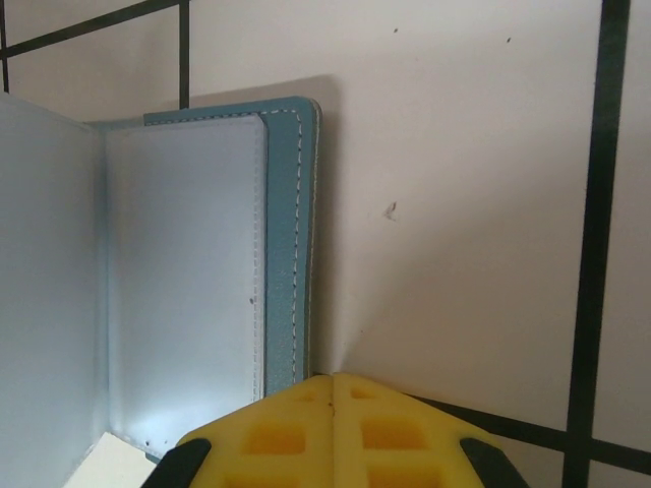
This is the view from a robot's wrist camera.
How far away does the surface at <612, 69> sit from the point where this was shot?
roughly 66 millimetres
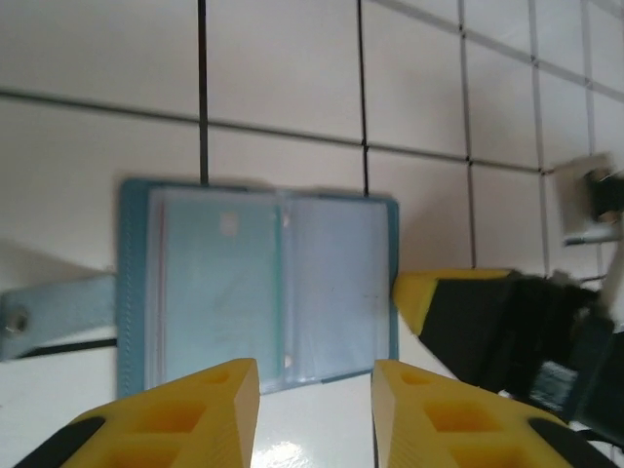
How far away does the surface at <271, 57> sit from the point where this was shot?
roughly 208 millimetres
